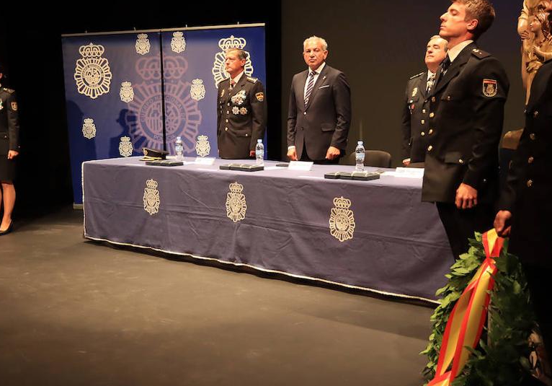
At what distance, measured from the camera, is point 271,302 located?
3.87 m

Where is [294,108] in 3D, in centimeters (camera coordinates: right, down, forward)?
(14, -64, 518)

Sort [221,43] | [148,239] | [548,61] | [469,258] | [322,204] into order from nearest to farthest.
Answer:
[548,61] → [469,258] → [322,204] → [148,239] → [221,43]

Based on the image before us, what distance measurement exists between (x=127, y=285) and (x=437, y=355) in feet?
7.36

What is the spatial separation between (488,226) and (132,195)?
294cm

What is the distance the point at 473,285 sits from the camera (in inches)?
96.6

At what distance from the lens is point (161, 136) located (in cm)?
710

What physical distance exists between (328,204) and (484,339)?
1.49 meters

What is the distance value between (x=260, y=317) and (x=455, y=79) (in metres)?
1.61

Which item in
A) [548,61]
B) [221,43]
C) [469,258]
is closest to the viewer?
[548,61]

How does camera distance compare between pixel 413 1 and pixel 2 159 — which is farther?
pixel 413 1

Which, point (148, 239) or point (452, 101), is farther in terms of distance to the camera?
point (148, 239)

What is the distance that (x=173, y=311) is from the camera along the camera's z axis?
373 cm

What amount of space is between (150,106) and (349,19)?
250 cm

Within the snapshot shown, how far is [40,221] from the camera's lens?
660cm

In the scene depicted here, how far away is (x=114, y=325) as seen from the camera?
3516mm

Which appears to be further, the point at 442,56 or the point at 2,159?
the point at 2,159

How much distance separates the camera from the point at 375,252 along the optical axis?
12.6ft

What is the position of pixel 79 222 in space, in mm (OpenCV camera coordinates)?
(-1894, 284, 6562)

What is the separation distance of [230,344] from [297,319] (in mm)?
474

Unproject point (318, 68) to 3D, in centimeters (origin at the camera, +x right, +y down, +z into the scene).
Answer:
(31, -92, 499)

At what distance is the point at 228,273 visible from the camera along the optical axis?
4517 mm

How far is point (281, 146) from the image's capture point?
8.35m
